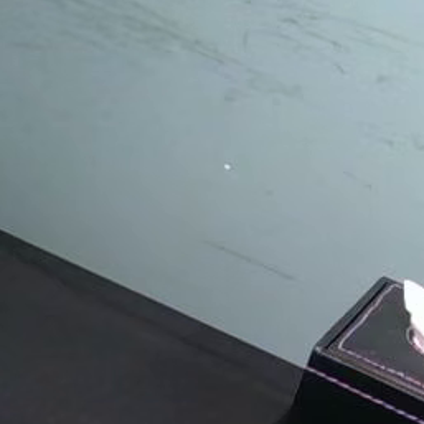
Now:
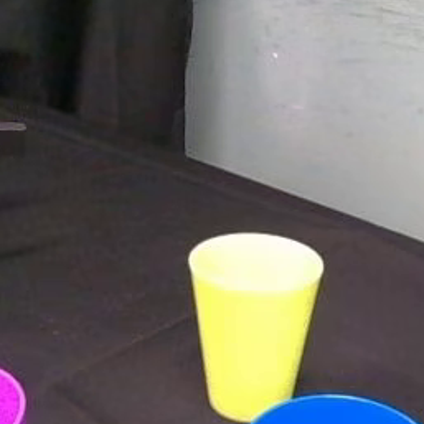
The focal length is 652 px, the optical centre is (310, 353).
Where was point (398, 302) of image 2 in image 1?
[23, 341]
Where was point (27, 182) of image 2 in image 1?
out of view
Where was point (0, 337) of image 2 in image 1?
out of view
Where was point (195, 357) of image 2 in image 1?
out of view
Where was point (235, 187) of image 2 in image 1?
out of view
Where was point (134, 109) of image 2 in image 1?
out of view
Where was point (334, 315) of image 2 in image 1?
out of view
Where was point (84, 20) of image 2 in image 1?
out of view
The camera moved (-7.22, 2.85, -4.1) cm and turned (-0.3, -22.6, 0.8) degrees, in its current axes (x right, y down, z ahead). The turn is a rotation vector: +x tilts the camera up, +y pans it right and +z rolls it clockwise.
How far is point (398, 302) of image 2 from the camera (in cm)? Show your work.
Match in image 1: (23, 341)
Lens distortion: small
With the camera's turn undone = (23, 341) rotated by (0.3, 22.6, -0.8) degrees = (297, 341)
Shift in x = 297 - 398 = -101 px
Pixels from centre = 297 - 310 = -13 px
Depth = (focal length * move right - pixels from centre * move ahead) / shift = (652 * (-7.22) - (-13) * (-4.1)) / (-101) = (-4707.44 - 53.3) / (-101) = -4760.74 / (-101) = 47.1 cm
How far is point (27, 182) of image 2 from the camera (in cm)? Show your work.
Match in image 1: out of view, so can't triangulate
Depth ~ 59.5 cm
